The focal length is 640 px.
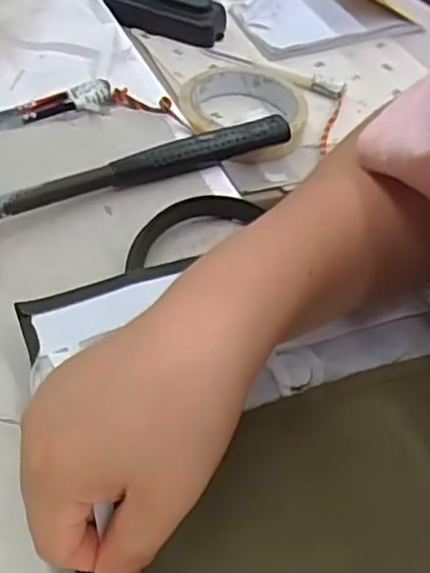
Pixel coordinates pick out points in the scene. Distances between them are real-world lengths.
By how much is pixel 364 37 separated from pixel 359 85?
6.8 centimetres

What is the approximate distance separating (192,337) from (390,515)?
0.128 metres

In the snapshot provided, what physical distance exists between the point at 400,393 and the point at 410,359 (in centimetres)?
2.3

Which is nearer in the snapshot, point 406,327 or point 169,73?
point 406,327

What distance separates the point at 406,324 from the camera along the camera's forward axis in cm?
35.0

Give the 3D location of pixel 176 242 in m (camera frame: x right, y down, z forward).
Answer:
(-0.023, -0.025, 0.377)

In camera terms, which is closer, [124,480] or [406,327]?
[124,480]

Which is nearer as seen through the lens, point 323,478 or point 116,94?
point 323,478

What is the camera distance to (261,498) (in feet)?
0.885

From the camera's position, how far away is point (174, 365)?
21.6cm

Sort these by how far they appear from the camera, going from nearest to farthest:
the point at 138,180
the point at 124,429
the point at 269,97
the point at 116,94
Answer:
the point at 124,429, the point at 138,180, the point at 116,94, the point at 269,97

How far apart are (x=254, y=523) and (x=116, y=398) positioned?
0.093 metres

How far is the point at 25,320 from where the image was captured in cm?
31.6

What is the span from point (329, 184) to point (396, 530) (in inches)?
6.06

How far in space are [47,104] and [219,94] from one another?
0.464 feet

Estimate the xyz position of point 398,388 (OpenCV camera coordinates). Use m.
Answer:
(0.090, 0.050, 0.320)

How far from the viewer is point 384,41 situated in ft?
1.975

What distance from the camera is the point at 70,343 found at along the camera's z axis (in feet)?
1.025

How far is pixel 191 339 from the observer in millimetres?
221

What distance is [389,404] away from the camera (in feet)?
1.031

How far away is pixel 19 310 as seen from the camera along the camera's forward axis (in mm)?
318

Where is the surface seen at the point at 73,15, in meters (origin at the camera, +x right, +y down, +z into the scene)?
(-0.121, -0.229, 0.558)

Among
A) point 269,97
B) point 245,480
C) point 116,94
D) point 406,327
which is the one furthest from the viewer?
point 269,97
